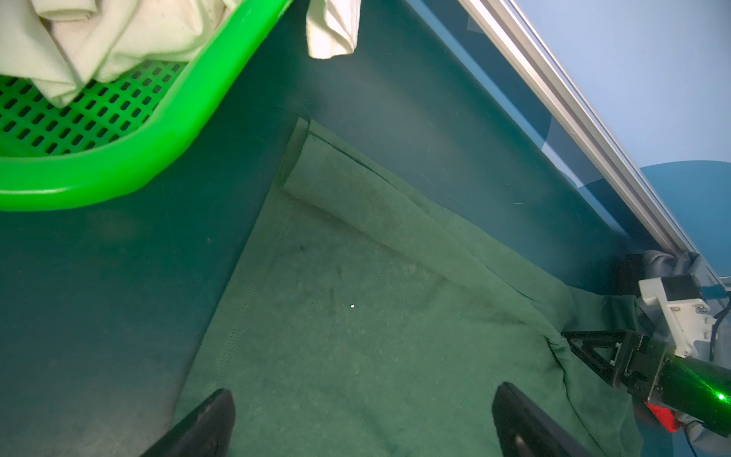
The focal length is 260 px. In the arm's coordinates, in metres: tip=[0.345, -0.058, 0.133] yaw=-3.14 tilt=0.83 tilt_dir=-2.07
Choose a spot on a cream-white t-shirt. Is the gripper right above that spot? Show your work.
Cream-white t-shirt: pixel (99, 35)
Where the gripper would land: (283, 342)
Offset right in the image ≈ -0.126 m
Offset up in the image ≈ 0.170 m
Image right, in the arm's axes = (cos(yaw), sin(yaw)) = (cos(-3.14), sin(-3.14)) = (-1.000, -0.002)
Image up, in the arm's axes = (-sin(yaw), cos(yaw)) = (0.002, -1.000)
Move = offset right × image right + offset up × image up = -0.126 × (-1.000, -0.002) + 0.170 × (0.002, -1.000) = (0.126, -0.170) m
Goal = tip + move = (0.345, -0.058) + (0.126, -0.170) = (0.471, -0.228) m
Distance to move = √(0.126² + (-0.170)²) = 0.212 m
Lined up (within 0.02 m)? 0.212 ≥ 0.02, so no
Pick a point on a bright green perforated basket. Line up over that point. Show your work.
Bright green perforated basket: pixel (118, 173)
Where the gripper would land: (283, 342)
Offset right in the image ≈ -0.086 m
Offset up in the image ≈ 0.071 m
Image right, in the arm's axes = (cos(yaw), sin(yaw)) = (cos(-3.14), sin(-3.14)) = (-1.000, -0.002)
Image up, in the arm's axes = (-sin(yaw), cos(yaw)) = (0.002, -1.000)
Move = offset right × image right + offset up × image up = -0.086 × (-1.000, -0.002) + 0.071 × (0.002, -1.000) = (0.086, -0.071) m
Goal = tip + move = (0.345, -0.058) + (0.086, -0.071) = (0.431, -0.129) m
Distance to move = √(0.086² + (-0.071)²) = 0.112 m
Lined up before moving (within 0.02 m)? 0.112 ≥ 0.02, so no
